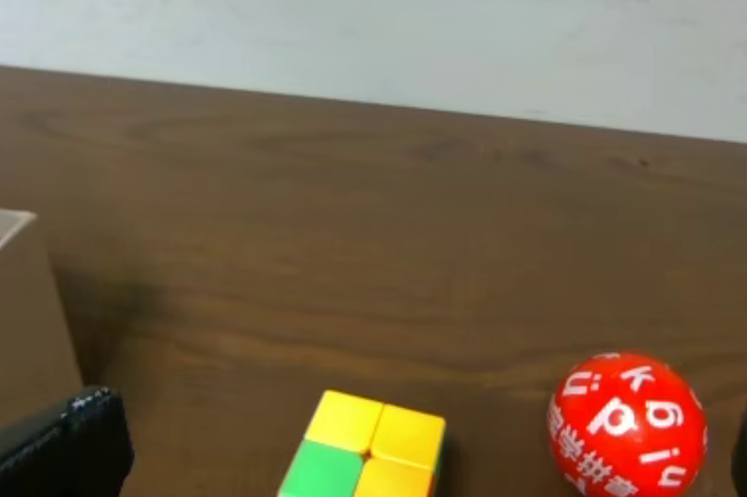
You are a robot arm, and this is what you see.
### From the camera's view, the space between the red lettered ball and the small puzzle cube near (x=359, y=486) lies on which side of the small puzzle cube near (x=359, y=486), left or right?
right

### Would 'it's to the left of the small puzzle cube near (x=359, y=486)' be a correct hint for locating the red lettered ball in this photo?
no

